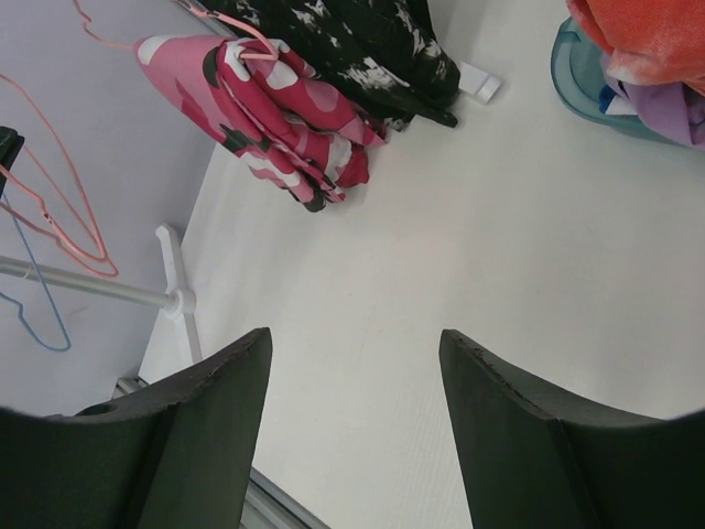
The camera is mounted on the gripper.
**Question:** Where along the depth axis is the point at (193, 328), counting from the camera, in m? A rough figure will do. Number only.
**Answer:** 0.74

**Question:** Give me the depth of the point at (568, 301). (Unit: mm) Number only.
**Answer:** 416

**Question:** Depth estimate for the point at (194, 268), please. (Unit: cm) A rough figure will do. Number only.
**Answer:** 79

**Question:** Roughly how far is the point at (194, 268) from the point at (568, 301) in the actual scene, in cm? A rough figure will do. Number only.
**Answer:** 63

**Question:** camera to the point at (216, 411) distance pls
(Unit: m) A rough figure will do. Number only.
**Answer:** 0.10

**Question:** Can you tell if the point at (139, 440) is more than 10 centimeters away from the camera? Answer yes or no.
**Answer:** no

